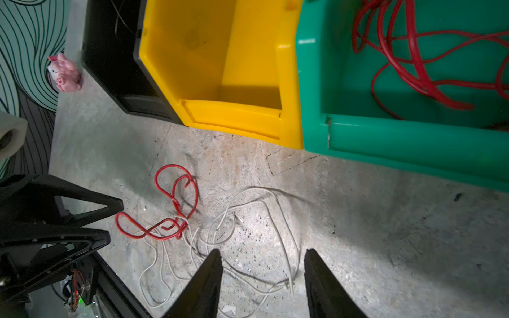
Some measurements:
one word, left or right: which side of the black plastic bin at (110, 36) is the yellow bin at (218, 56) on in the picture?
=> right
If the gripper were moved 300 millimetres forward, would its fingertips stop short of the yellow bin at (218, 56)?
=> No
